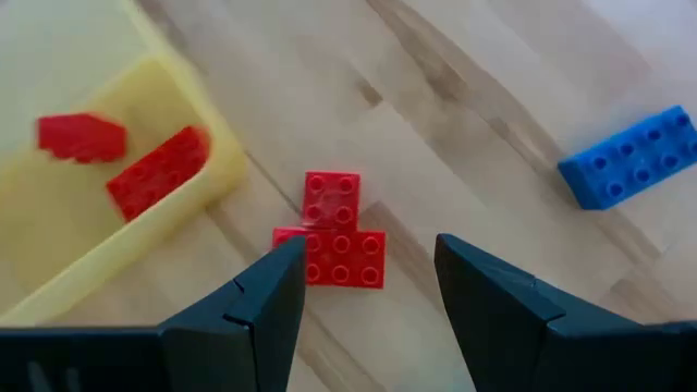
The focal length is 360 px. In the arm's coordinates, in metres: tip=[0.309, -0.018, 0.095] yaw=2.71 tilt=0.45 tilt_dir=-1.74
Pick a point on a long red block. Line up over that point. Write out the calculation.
Long red block: pixel (344, 254)
Going straight down, the gripper lands at: (385, 240)
Offset right in the picture ≈ -0.022 m
Offset up in the picture ≈ -0.007 m
Picture right, in the arm's axes = (cos(yaw), sin(yaw)) = (cos(2.71), sin(2.71)) = (-0.908, 0.418)
Picture up, in the arm's axes = (-sin(yaw), cos(yaw)) = (-0.418, -0.908)
Move = offset right × picture right + offset up × picture up = -0.022 × (-0.908, 0.418) + (-0.007) × (-0.418, -0.908) = (0.023, -0.003) m
New position = tip + move = (0.309, -0.018) + (0.023, -0.003) = (0.332, -0.021) m
Length of the move = √(0.023² + (-0.003)²) = 0.023 m
Lined up to begin with (within 0.02 m)? 0.023 ≥ 0.02, so no
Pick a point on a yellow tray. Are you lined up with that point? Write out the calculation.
Yellow tray: pixel (69, 240)
Going straight down, the gripper lands at: (385, 240)
Offset right in the picture ≈ -0.201 m
Offset up in the picture ≈ -0.002 m
Picture right, in the arm's axes = (cos(yaw), sin(yaw)) = (cos(2.71), sin(2.71)) = (-0.908, 0.418)
Picture up, in the arm's axes = (-sin(yaw), cos(yaw)) = (-0.418, -0.908)
Move = offset right × picture right + offset up × picture up = -0.201 × (-0.908, 0.418) + (-0.002) × (-0.418, -0.908) = (0.183, -0.082) m
New position = tip + move = (0.309, -0.018) + (0.183, -0.082) = (0.492, -0.100) m
Length of the move = √(0.183² + (-0.082)²) = 0.201 m
Lined up (within 0.02 m)? 0.201 ≥ 0.02, so no
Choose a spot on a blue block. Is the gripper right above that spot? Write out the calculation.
Blue block: pixel (649, 151)
Going straight down, the gripper lands at: (385, 240)
Offset right in the picture ≈ 0.141 m
Offset up in the picture ≈ 0.048 m
Picture right, in the arm's axes = (cos(yaw), sin(yaw)) = (cos(2.71), sin(2.71)) = (-0.908, 0.418)
Picture up, in the arm's axes = (-sin(yaw), cos(yaw)) = (-0.418, -0.908)
Move = offset right × picture right + offset up × picture up = 0.141 × (-0.908, 0.418) + 0.048 × (-0.418, -0.908) = (-0.148, 0.015) m
New position = tip + move = (0.309, -0.018) + (-0.148, 0.015) = (0.161, -0.003) m
Length of the move = √((-0.148)² + 0.015²) = 0.149 m
Lined up (within 0.02 m)? 0.149 ≥ 0.02, so no
